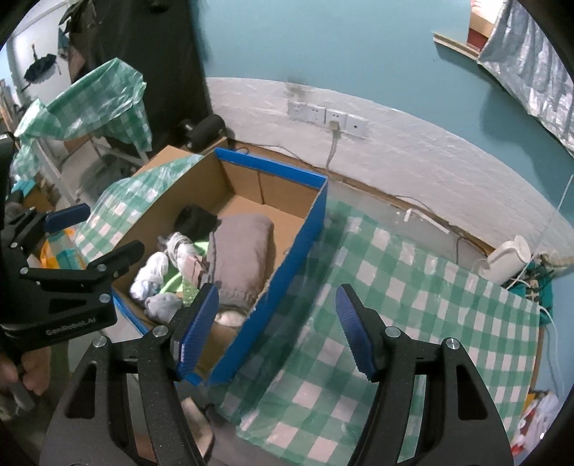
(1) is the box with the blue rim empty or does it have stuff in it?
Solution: it has stuff in it
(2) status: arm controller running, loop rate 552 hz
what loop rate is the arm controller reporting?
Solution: 552 hz
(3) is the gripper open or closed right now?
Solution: it's open, with a gap between the jaws.
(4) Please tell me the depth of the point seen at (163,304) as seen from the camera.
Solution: approximately 27.5 centimeters
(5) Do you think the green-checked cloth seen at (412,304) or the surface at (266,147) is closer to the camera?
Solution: the green-checked cloth seen at (412,304)
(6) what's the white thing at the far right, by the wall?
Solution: looks like a white kettle or jug
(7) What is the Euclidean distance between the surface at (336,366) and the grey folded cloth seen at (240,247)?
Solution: approximately 22.6 centimeters
